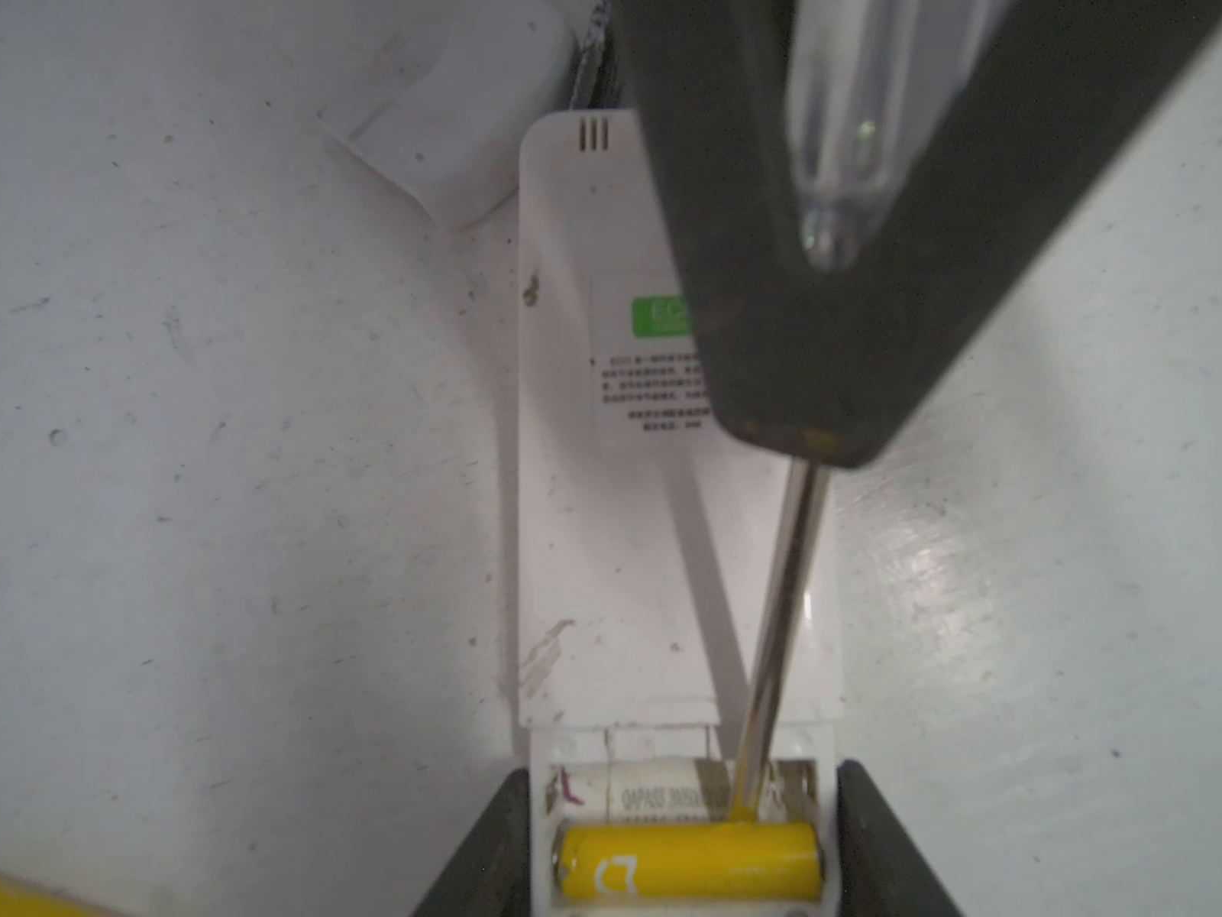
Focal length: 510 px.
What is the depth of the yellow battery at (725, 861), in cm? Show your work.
Actual size ≈ 3.9 cm
Endpoints: (555, 861), (820, 861)
Size in pixels = 820 - 555 = 265 px
Depth = focal length × actual size / size in pixels = 510 × 3.9 / 265 = 7.5 cm
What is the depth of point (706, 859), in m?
0.076
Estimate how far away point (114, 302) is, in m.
0.109
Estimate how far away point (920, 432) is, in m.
0.102
